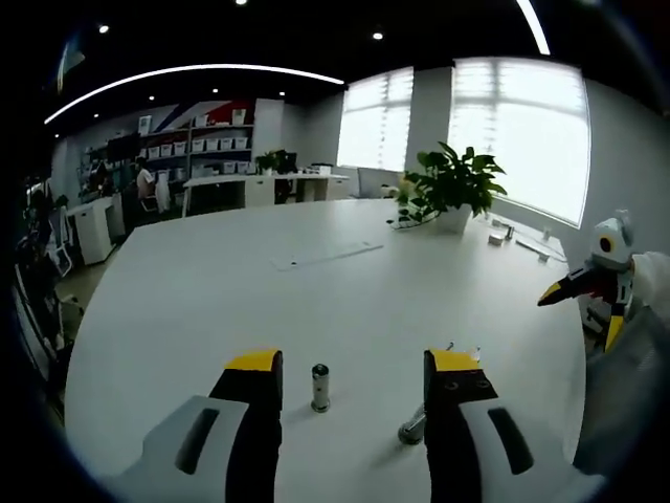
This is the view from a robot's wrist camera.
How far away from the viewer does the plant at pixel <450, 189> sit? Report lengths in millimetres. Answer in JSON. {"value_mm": 766}
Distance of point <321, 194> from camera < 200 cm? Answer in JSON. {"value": false}
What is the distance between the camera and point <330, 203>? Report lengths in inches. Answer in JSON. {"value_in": 42.7}
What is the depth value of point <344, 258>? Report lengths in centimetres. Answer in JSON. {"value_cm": 50.4}
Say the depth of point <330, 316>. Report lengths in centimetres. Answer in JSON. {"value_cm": 31.4}
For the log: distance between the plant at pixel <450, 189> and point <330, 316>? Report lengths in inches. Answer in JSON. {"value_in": 27.8}
